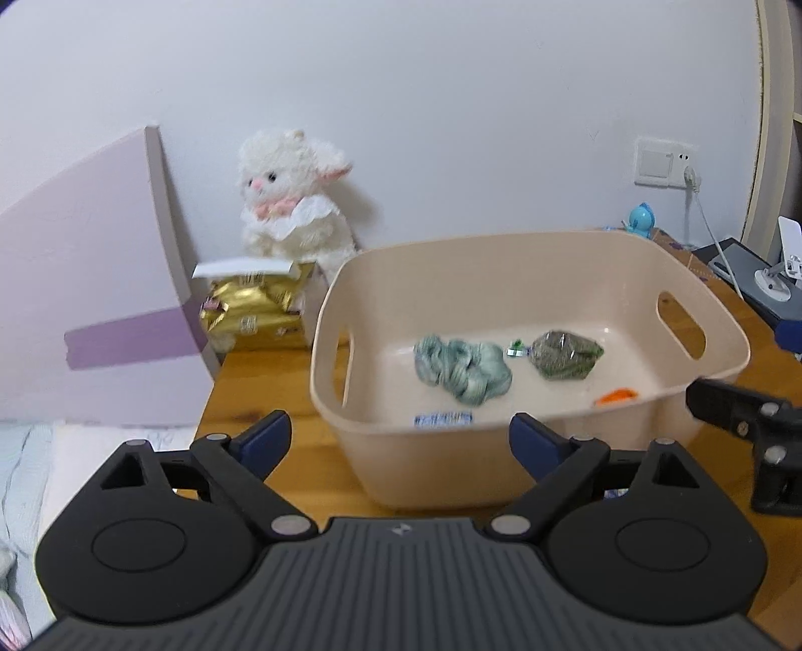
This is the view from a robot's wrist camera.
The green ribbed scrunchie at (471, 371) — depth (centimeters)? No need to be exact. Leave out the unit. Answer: 33
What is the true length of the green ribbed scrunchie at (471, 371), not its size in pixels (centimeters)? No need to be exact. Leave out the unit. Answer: 9
